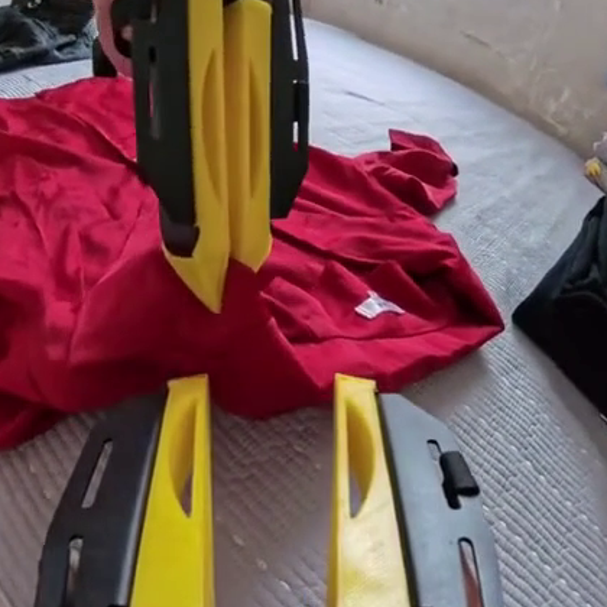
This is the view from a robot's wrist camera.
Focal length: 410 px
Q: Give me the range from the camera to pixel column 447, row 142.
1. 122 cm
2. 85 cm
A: 2.
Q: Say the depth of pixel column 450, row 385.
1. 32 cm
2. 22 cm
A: 1.
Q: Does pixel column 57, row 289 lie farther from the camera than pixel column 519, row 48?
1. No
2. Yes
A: 1.
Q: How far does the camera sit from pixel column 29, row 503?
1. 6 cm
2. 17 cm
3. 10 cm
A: 2.
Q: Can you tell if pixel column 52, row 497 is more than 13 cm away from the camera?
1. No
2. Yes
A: 2.
